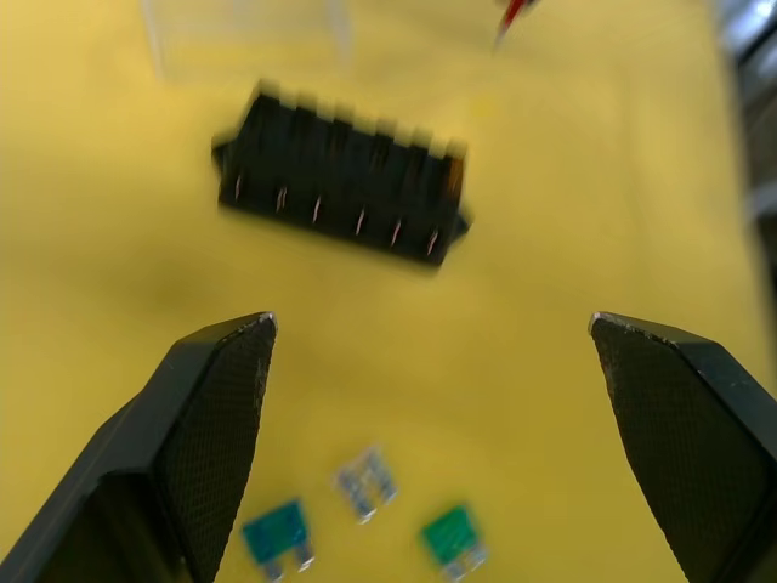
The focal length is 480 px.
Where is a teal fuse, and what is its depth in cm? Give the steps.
Pixel: (276, 532)
Endpoints: (251, 556), (307, 530)
Apparent size = sqrt((307 - 251)^2 + (556 - 530)^2) = 62 px
Real size ≈ 1.7 cm
Depth = focal length * real size / apparent size = 480 * 1.7 / 62 = 13.2 cm
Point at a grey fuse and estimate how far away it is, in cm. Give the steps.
Pixel: (366, 479)
Endpoints: (353, 461), (382, 505)
Apparent size = sqrt((382 - 353)^2 + (505 - 461)^2) = 53 px
Real size ≈ 1.6 cm
Depth = focal length * real size / apparent size = 480 * 1.6 / 53 = 14.5 cm
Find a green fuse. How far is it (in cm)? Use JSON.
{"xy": [452, 535], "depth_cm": 15.0}
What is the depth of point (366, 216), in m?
0.188
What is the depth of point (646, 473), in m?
0.081
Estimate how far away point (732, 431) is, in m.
0.062
